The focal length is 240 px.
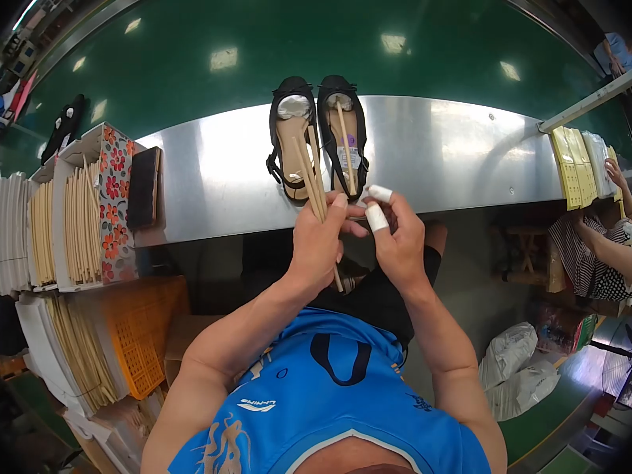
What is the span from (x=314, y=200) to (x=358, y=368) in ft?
0.863

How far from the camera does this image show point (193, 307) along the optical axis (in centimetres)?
119.2

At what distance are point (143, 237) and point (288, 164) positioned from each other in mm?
339

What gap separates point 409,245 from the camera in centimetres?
30.0

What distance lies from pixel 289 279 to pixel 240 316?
8.8 cm

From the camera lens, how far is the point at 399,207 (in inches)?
12.23

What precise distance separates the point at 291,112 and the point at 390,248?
0.284 meters

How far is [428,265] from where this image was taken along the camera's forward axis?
2.069 feet

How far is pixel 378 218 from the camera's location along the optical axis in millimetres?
323

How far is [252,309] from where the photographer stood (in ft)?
0.998

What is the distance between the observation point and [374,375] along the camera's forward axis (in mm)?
329

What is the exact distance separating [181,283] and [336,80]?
1178 millimetres

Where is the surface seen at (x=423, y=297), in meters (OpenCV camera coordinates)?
(0.150, 0.085, 0.309)

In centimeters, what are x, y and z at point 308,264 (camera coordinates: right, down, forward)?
(-0.9, 3.3, 29.6)

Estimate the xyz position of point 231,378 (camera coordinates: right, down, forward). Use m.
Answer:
(-0.133, 0.223, 0.320)

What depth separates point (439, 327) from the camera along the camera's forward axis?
314 millimetres

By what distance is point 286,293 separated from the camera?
0.299 metres
